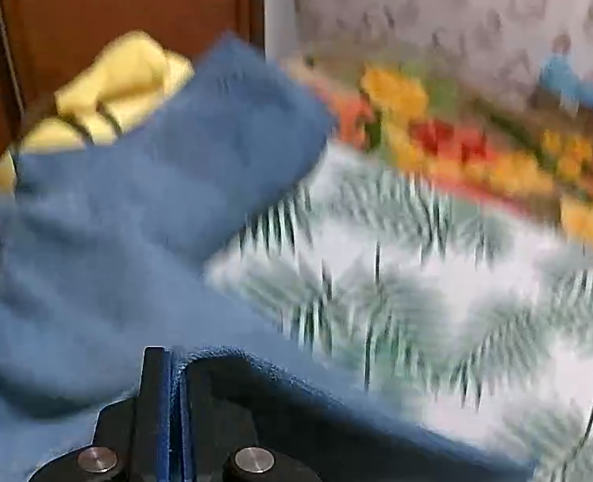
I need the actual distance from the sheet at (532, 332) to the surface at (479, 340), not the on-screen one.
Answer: 2.1 inches
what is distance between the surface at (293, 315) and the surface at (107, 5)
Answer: 31.5 inches
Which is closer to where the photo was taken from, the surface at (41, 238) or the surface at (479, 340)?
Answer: the surface at (41, 238)
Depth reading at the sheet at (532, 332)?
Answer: 15.0 inches
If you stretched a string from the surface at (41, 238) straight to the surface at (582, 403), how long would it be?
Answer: 16.3 inches
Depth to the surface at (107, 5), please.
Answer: 34.2 inches
